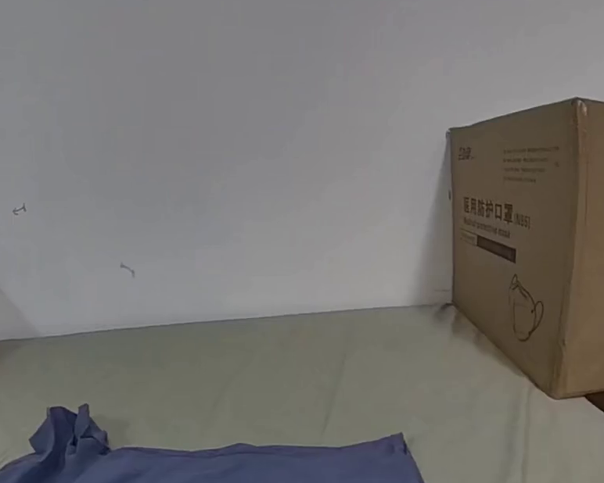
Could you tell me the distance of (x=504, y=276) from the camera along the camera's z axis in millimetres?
880

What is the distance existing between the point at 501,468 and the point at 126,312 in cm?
109.2

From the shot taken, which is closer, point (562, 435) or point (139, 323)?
point (562, 435)

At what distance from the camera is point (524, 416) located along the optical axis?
1.969 feet

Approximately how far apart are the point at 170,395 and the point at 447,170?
0.92 meters

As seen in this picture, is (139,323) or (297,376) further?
(139,323)

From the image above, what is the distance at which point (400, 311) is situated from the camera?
3.868 ft

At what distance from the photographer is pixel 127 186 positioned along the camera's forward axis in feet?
3.92

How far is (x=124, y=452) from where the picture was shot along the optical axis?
0.57 metres

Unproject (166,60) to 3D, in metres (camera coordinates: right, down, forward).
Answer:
(-0.370, -0.508, 1.147)

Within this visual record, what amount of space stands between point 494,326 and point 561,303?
0.29m

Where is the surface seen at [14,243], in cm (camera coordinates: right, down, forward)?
(-88.7, -3.0, 120.5)

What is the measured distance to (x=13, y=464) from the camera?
526 millimetres

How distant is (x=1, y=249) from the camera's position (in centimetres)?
120.6

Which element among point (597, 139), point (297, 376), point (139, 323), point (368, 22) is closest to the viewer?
point (597, 139)

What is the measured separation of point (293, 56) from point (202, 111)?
28.1cm

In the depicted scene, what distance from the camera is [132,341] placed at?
1.09 m

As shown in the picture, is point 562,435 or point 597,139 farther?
point 597,139

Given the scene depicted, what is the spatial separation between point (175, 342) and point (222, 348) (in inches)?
5.79

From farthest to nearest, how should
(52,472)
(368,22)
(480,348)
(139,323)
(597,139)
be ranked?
1. (139,323)
2. (368,22)
3. (480,348)
4. (597,139)
5. (52,472)

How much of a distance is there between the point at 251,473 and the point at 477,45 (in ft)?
3.95

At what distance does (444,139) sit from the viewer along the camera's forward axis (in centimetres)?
118.8

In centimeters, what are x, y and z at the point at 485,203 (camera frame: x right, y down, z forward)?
(41.6, -9.8, 96.8)
